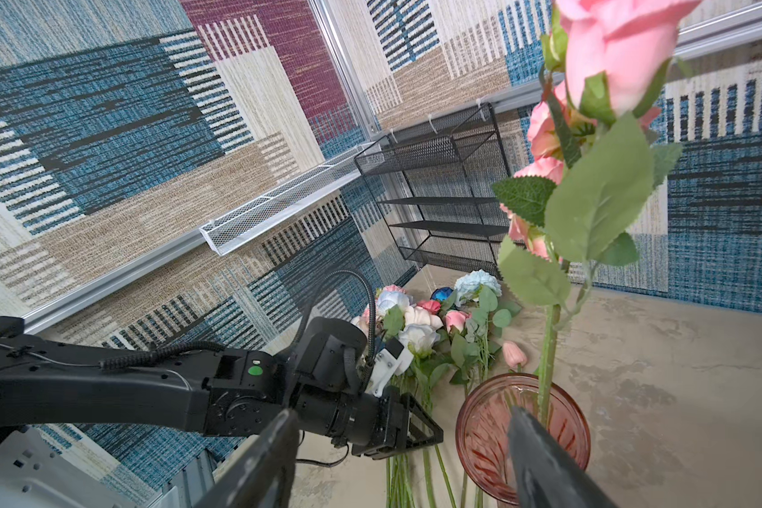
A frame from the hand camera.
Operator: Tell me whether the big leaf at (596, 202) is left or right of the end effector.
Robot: right
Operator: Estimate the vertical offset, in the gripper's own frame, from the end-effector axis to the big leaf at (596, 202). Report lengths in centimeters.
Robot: up by 4.0 centimeters
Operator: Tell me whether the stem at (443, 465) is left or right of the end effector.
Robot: right
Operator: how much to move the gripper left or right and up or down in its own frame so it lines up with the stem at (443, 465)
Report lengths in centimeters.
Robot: right by 5.6 centimeters and down by 37.3 centimeters
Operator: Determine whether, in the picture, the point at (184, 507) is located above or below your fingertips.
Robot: below
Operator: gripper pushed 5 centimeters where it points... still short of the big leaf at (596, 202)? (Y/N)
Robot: Y
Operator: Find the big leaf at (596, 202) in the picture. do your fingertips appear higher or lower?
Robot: lower
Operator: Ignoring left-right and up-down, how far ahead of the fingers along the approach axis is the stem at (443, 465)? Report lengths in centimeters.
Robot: approx. 21.4 centimeters
